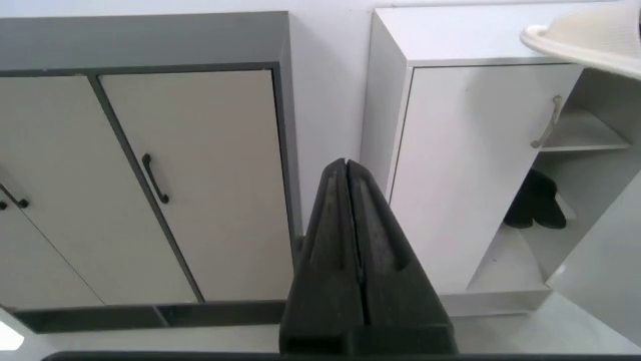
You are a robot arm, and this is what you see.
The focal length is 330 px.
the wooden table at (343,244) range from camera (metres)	Can't see any wooden table
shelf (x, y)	(586,130)
